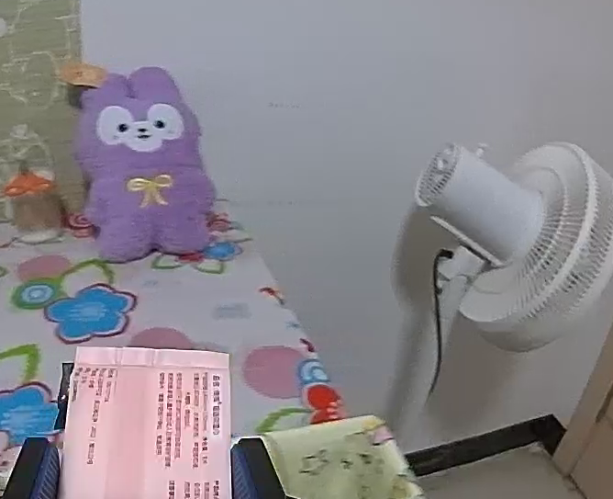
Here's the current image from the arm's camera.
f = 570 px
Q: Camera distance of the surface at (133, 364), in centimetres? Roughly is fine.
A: About 13 cm
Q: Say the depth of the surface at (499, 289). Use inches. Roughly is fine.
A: About 28 in
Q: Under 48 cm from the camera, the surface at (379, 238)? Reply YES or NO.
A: NO
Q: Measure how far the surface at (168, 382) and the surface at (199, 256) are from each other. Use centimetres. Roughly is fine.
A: About 46 cm
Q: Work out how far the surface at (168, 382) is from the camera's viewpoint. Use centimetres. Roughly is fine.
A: About 13 cm
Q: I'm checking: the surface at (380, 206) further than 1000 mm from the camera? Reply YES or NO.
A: NO
